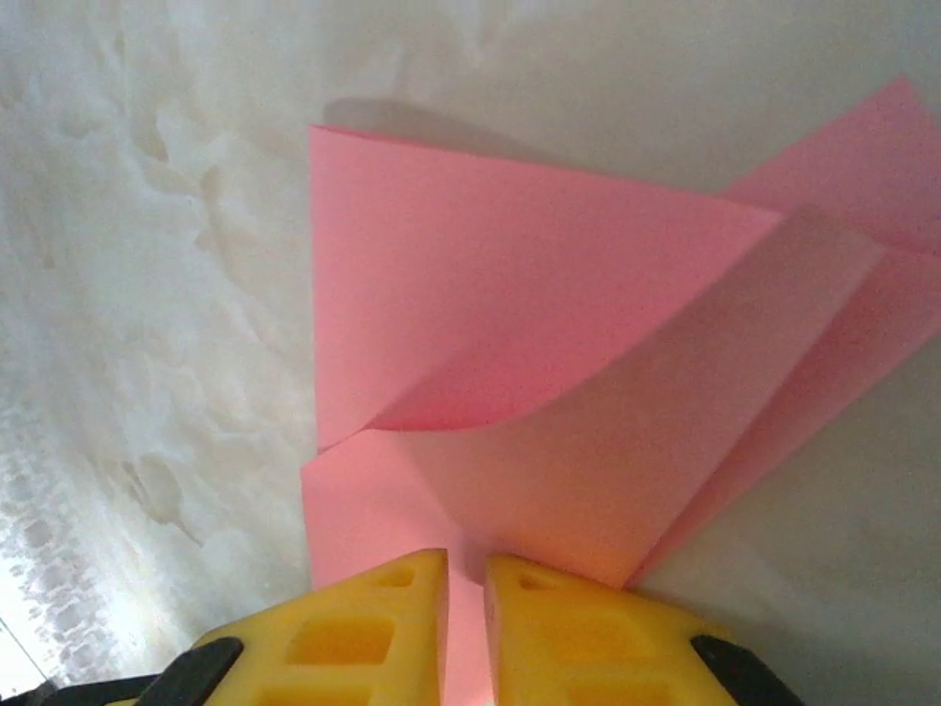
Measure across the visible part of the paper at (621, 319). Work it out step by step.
Actual size ≈ 4.9 cm
Endpoints: (610, 178), (643, 570)
Size in the image = √((643 - 610)² + (570 - 178)²) = 393 px
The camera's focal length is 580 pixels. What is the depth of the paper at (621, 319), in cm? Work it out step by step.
Distance = focal length · actual size / size in the image = 580 · 4.9 / 393 = 7.2 cm
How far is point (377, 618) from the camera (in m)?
0.070
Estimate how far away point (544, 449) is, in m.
0.076
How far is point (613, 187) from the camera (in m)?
0.061
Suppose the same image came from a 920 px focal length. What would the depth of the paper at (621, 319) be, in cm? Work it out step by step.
Distance = focal length · actual size / size in the image = 920 · 4.9 / 393 = 11.5 cm
